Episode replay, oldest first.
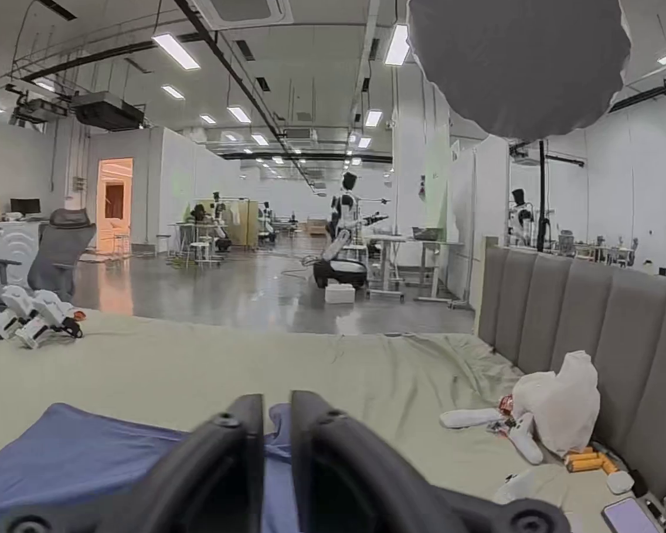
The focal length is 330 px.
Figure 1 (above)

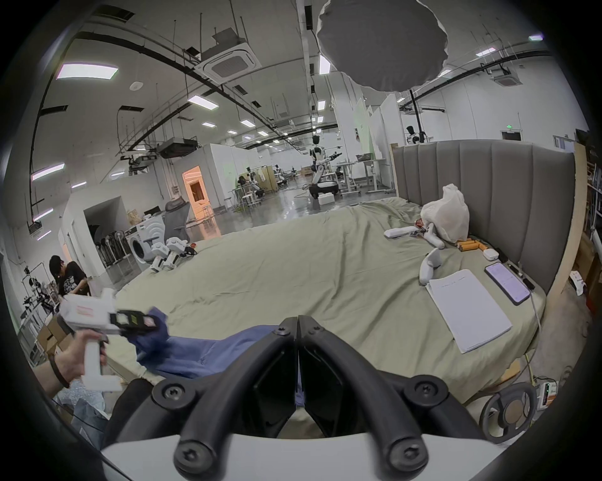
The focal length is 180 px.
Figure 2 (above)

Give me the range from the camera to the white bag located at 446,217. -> 0.47 m from the camera.
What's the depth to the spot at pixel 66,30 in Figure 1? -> Around 4.32 m.
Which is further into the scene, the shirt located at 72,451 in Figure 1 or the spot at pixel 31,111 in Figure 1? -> Probably the spot at pixel 31,111 in Figure 1.
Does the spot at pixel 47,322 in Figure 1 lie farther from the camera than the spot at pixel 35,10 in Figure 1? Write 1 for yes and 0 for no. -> 0
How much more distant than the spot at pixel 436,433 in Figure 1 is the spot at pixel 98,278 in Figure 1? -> My estimate is 3.52 m.
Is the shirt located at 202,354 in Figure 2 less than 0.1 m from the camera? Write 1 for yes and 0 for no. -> 0
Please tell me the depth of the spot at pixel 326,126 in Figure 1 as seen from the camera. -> 7.85 m from the camera.
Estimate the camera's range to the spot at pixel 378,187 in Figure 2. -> It's about 3.83 m away.
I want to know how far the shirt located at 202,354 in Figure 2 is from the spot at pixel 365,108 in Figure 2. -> I get 4.51 m.
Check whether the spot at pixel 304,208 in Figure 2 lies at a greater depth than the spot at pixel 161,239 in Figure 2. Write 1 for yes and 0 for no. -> 1
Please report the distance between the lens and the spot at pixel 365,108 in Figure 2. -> It's 3.06 m away.
